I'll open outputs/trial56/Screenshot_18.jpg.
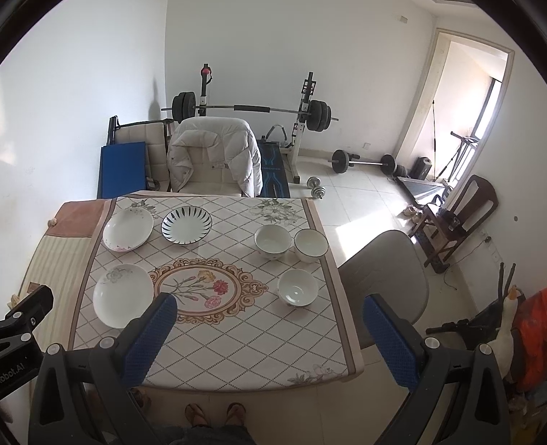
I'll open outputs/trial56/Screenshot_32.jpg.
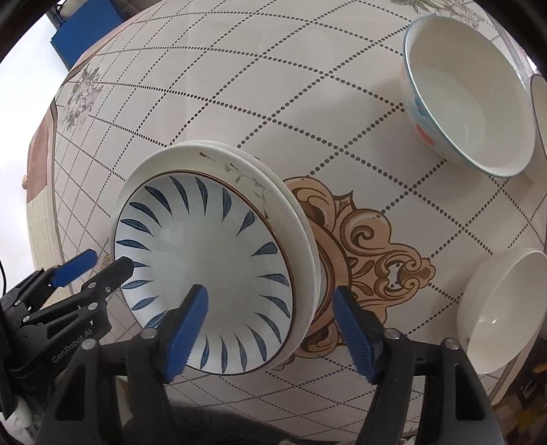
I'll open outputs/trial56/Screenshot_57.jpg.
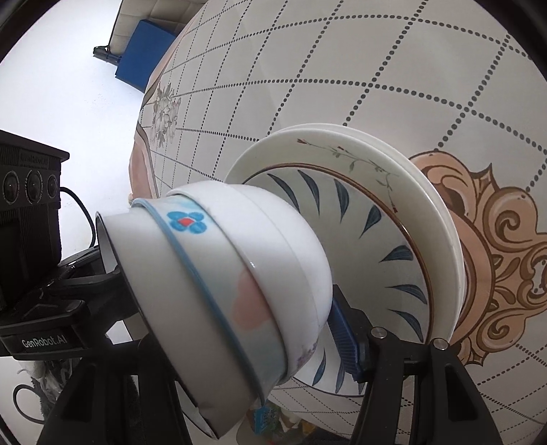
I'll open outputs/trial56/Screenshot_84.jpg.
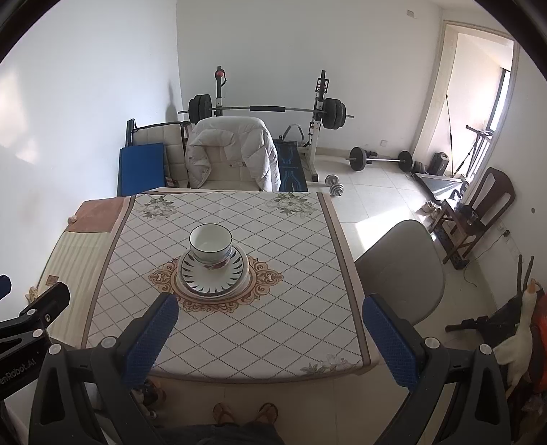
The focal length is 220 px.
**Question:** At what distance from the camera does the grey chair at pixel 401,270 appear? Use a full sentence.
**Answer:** The image puts the grey chair at pixel 401,270 at a depth of 0.69 meters.

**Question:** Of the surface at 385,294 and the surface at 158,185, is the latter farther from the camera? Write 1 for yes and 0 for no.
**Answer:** 1

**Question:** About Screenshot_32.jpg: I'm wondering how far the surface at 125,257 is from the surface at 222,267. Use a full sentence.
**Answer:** The vector from the surface at 222,267 to the surface at 125,257 has a length of 0.08 meters.

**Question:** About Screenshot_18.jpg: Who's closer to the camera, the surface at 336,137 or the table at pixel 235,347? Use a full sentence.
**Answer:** Of the two, the surface at 336,137 and the table at pixel 235,347, the one nearest the camera is the table at pixel 235,347.

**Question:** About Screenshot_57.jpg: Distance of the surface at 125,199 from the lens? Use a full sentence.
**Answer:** The surface at 125,199 appears at a camera distance of 0.71 meters.

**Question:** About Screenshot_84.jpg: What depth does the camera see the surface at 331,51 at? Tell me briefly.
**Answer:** The surface at 331,51 sits 1.77 meters from the camera.

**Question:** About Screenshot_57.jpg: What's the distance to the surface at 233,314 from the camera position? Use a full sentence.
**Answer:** The surface at 233,314 has a depth from the camera of 0.06 meters.

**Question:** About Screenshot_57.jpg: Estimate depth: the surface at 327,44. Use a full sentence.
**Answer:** Seen from the camera, the surface at 327,44 lies at a depth of 0.12 meters.

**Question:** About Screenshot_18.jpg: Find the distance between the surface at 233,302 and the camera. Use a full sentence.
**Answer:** Looking through the camera, the surface at 233,302 is about 0.58 meters away.

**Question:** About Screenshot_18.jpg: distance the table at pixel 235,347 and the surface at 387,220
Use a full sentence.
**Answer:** The distance from the table at pixel 235,347 to the surface at 387,220 is 2.09 meters.

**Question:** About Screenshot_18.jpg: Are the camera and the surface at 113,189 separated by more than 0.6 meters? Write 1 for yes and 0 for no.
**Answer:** 1

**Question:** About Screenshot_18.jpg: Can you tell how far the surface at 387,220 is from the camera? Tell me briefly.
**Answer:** The surface at 387,220 sits 2.11 meters from the camera.

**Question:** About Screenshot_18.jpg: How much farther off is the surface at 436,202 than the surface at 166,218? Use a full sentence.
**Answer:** From the viewpoint, the surface at 436,202 is farther than the surface at 166,218 by approximately 1.38 meters.

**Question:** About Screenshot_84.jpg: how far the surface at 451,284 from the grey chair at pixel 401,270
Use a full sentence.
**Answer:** The straight-line distance between the surface at 451,284 and the grey chair at pixel 401,270 is 1.39 meters.

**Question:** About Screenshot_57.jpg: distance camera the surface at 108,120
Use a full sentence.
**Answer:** Seen from the camera, the surface at 108,120 lies at a depth of 0.66 meters.

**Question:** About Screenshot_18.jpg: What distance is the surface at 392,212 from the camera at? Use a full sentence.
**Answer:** The estimated depth of the surface at 392,212 from the camera is 2.22 meters.

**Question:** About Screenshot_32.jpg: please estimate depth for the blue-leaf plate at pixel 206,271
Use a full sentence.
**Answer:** Relative to the camera, the blue-leaf plate at pixel 206,271 sits at a depth of 0.18 meters.

